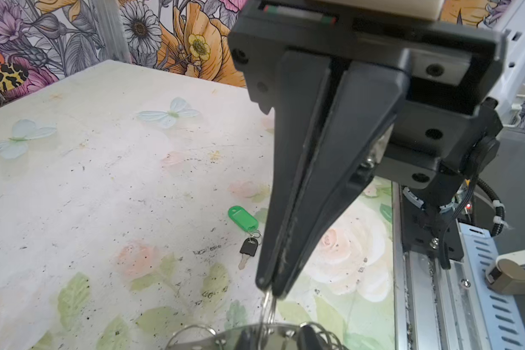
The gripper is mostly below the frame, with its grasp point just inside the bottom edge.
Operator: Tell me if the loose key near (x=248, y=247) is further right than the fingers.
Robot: no
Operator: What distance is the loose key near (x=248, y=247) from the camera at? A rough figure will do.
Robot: 343 mm
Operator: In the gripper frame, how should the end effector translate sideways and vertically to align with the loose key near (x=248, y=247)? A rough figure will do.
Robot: 38 mm left / 131 mm down
